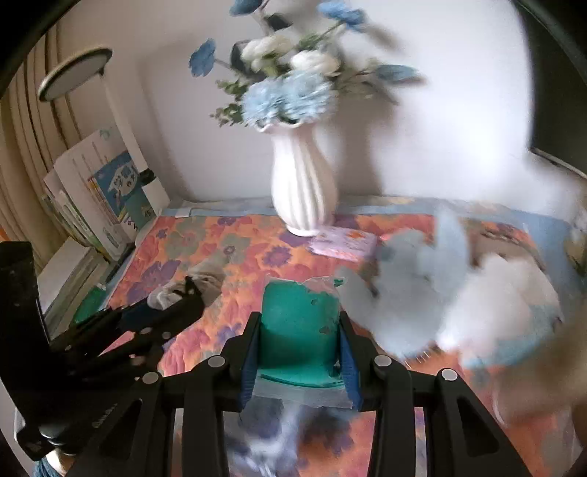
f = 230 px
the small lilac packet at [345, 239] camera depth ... 0.283 m.
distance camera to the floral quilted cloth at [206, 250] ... 0.357 m.
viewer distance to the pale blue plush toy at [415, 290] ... 0.167 m.
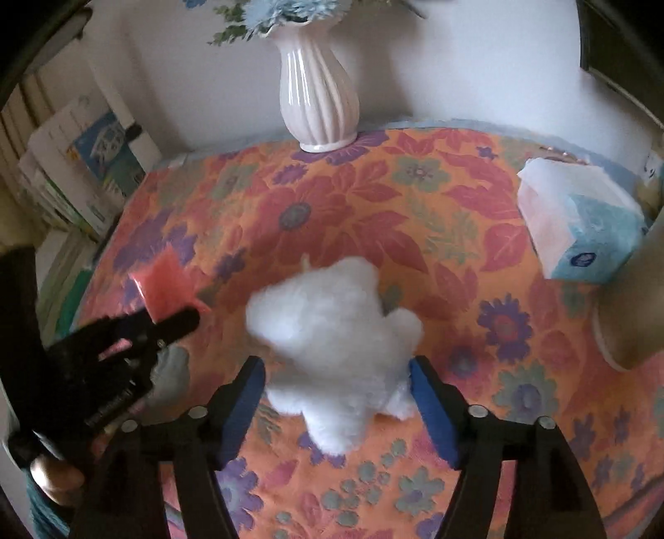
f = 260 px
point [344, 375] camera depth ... 0.106 m.
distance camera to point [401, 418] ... 0.117 m.
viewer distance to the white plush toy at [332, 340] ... 0.112 m.
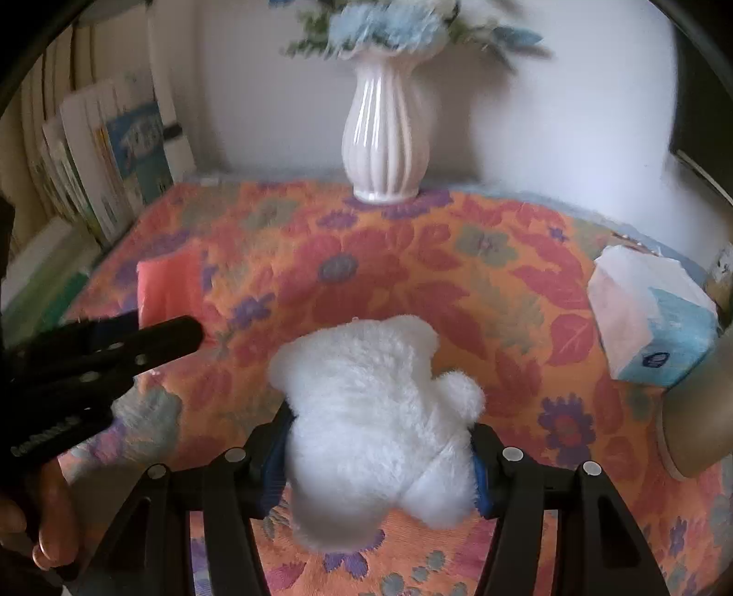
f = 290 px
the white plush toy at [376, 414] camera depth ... 0.075 m.
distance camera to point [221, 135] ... 0.393 m.
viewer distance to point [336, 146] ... 0.380 m.
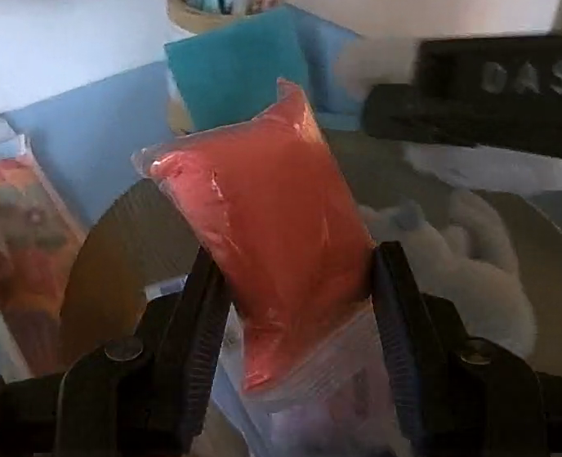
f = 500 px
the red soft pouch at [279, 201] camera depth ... 0.112 m.
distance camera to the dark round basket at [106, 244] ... 0.238 m.
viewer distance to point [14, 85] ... 0.413 m.
